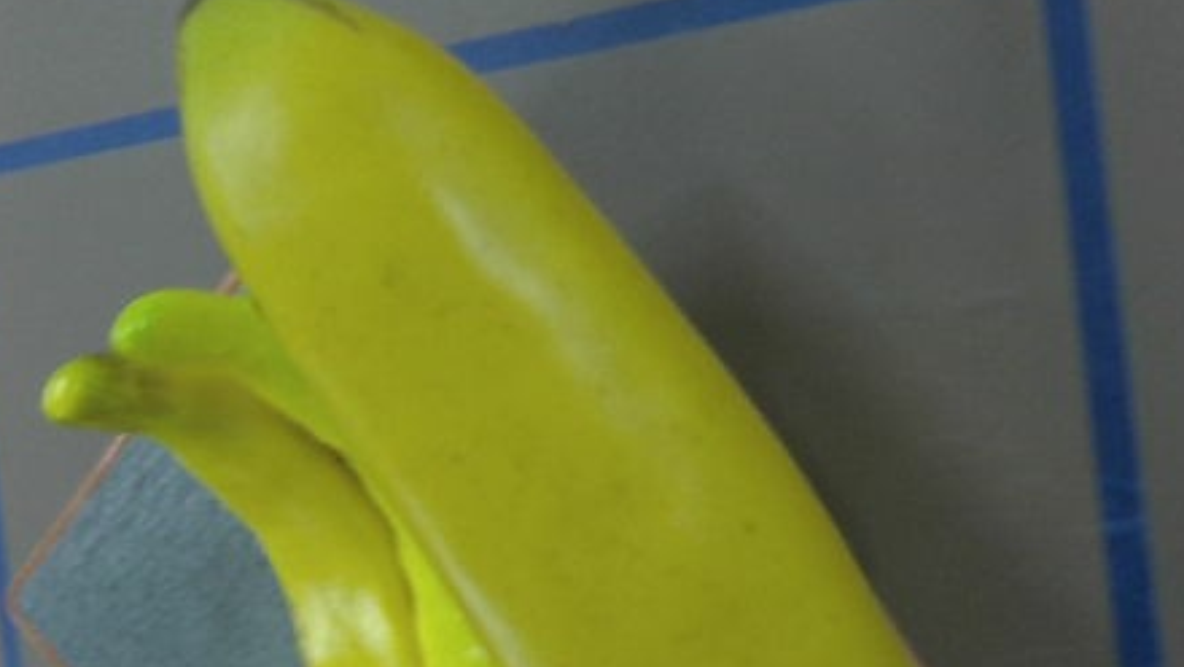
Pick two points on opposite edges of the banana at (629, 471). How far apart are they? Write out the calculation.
True span ≈ 3.7 cm
Edges: (443, 577), (750, 403)
Span in pixels = sqrt((750 - 443)^2 + (577 - 403)^2) = 353 px
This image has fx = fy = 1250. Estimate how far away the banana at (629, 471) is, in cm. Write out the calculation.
Depth = focal length * true span / span in pixels = 1250 * 3.7 / 353 = 13.1 cm
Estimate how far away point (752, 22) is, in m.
0.32
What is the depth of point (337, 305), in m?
0.13
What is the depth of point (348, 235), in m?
0.13
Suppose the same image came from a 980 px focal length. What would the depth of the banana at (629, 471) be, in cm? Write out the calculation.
Depth = focal length * true span / span in pixels = 980 * 3.7 / 353 = 10.3 cm
